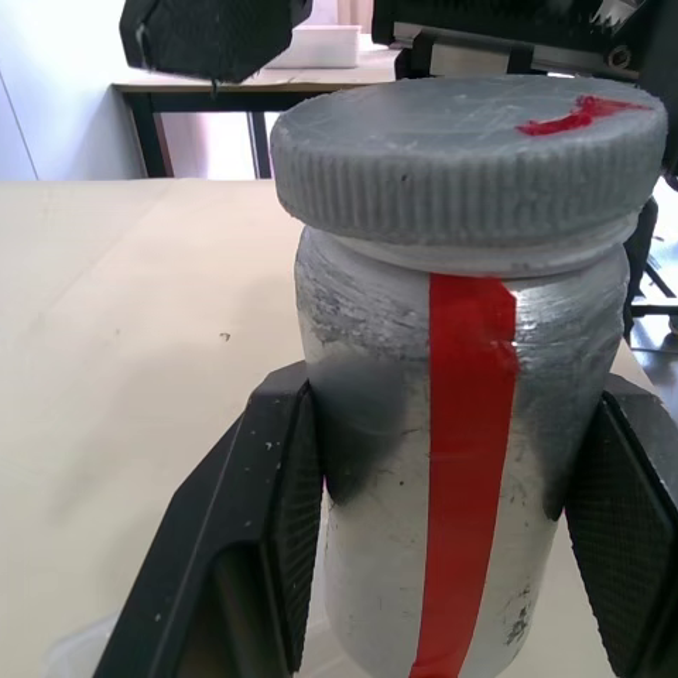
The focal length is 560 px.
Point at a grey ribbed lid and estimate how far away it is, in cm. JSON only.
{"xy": [407, 161], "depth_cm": 5.5}
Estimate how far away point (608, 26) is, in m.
0.112
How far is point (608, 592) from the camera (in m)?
0.072
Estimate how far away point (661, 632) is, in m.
0.062
